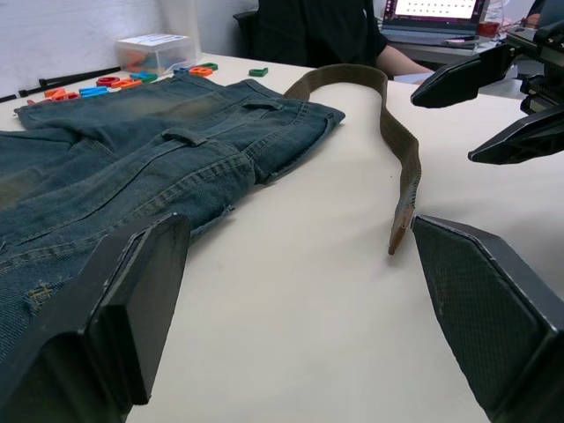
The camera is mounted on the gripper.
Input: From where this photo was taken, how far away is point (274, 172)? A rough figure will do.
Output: Around 335 mm
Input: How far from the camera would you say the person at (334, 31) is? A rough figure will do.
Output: Around 893 mm
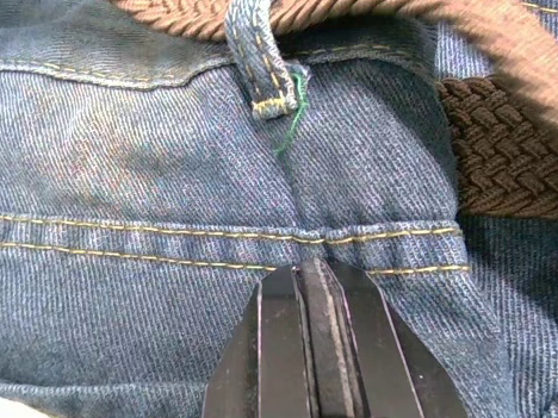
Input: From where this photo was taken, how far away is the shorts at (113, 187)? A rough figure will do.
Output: Around 109 mm
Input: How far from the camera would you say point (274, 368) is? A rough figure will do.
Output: Around 63 mm
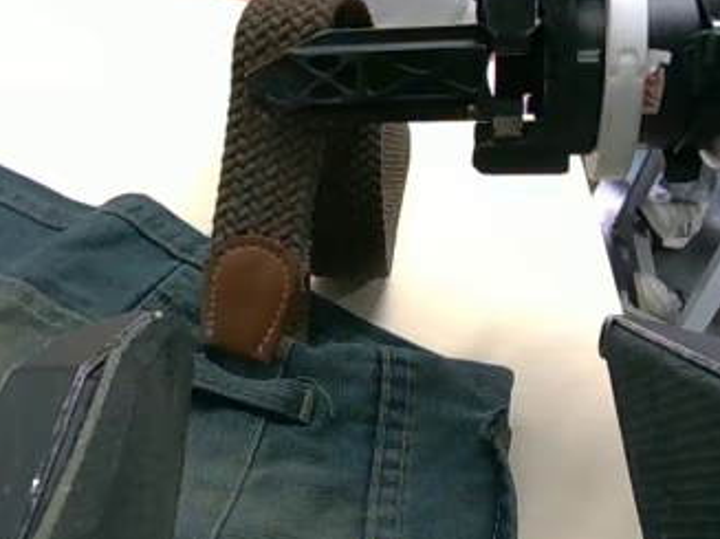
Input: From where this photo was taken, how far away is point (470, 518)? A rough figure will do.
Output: Around 265 mm
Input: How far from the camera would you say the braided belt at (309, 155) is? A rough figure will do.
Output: Around 298 mm
